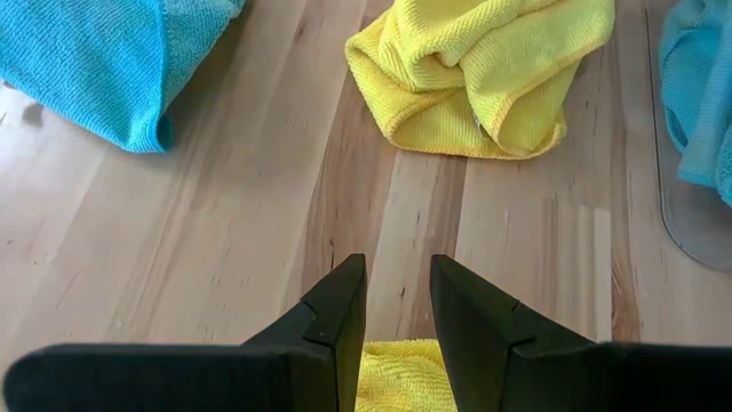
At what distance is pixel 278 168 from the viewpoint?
0.743 feet

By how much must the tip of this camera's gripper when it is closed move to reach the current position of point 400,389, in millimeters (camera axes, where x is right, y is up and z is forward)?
(4, -62, 57)

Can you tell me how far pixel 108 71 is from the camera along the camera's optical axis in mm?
209

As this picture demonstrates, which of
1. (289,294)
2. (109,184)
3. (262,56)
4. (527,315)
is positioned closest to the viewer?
(527,315)

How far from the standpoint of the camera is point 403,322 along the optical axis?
19.7cm

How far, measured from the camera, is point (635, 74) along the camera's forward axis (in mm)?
252

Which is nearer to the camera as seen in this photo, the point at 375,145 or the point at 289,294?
the point at 289,294

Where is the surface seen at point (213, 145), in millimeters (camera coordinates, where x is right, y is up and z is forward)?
(-97, 40, 231)

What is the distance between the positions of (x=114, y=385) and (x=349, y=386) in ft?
0.157

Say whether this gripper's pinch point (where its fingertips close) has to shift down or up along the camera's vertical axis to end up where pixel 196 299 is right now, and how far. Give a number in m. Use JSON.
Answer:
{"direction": "down", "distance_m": 0.029}

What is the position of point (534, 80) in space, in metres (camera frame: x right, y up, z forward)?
(0.096, 0.075, 0.213)

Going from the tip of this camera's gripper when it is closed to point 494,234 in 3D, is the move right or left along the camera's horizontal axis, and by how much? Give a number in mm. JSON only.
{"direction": "right", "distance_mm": 63}

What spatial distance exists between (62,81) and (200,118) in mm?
72

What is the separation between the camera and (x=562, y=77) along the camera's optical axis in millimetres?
228

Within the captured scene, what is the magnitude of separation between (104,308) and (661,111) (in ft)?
1.177

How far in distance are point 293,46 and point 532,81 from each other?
0.159 m

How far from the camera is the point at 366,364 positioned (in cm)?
17.3

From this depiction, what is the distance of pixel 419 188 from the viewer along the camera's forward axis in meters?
0.223

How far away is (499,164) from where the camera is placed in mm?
229

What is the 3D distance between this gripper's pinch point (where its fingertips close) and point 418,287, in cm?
9.8

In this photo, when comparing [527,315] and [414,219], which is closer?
[527,315]

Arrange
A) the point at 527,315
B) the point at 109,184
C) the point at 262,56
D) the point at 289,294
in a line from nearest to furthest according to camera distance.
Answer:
the point at 527,315, the point at 289,294, the point at 109,184, the point at 262,56

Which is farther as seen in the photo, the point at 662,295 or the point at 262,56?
the point at 262,56

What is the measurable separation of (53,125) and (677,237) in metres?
0.390

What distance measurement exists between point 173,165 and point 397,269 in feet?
0.493

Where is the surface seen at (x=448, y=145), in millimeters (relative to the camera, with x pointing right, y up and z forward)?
(49, 39, 228)

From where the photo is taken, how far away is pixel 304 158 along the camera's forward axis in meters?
0.229
